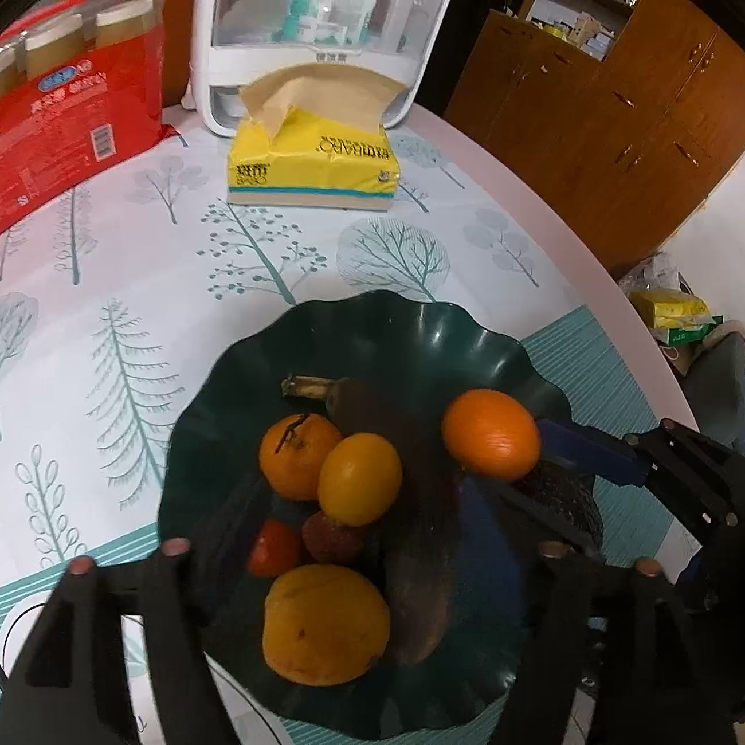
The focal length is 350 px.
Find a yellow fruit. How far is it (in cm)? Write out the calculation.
Pixel: (361, 474)
Edge pixels: (343, 523), (376, 435)
Span in pixels = √((376 − 343)² + (523 − 435)²) = 94 px
True span ≈ 3.5 cm
Distance = focal length × true span ÷ span in pixels = 350 × 3.5 ÷ 94 = 13.0 cm
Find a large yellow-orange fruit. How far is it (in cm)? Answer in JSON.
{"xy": [491, 433], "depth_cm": 13.5}
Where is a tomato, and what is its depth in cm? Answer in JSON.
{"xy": [275, 555], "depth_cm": 12.9}
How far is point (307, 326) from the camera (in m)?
0.184
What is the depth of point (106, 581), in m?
0.060
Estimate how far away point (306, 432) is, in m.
0.145
